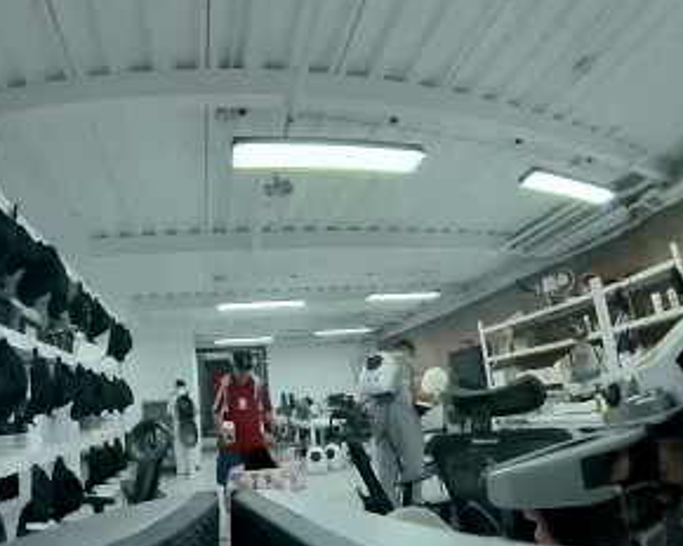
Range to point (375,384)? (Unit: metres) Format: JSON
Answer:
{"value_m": 2.6}
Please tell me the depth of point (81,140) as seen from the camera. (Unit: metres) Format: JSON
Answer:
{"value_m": 1.9}
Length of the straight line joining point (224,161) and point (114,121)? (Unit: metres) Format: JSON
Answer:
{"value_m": 0.9}
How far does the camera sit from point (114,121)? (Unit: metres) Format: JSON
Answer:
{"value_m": 1.8}
